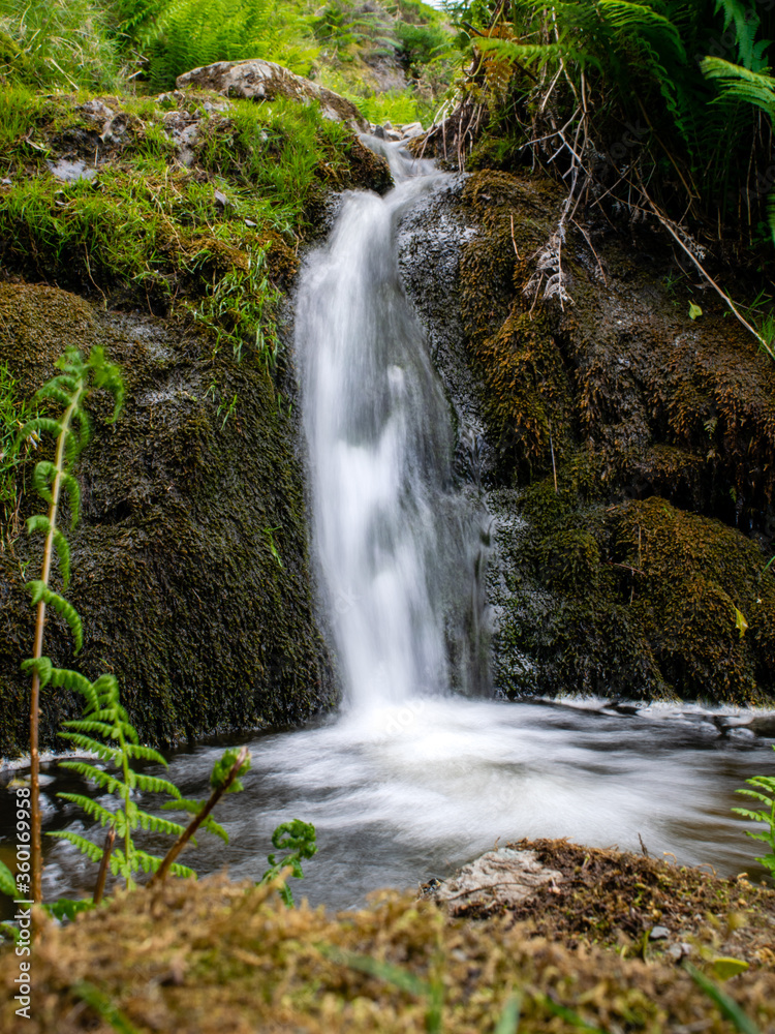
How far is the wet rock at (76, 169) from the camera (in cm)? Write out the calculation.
Edges: (49, 169), (97, 171)
True size ≈ 31.2 cm
Size in the image = √((97 − 49)² + (171 − 169)²) = 48 px
Focal length ≈ 600 px
Depth = focal length × true size / size in the image = 600 × 31.2 / 48 = 390.0 cm
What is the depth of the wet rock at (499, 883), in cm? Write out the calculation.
Edges: (435, 892), (562, 878)
True size ≈ 30.3 cm
Size in the image = √((562 − 435)² + (892 − 878)²) = 128 px
Depth = focal length × true size / size in the image = 600 × 30.3 / 128 = 142.0 cm
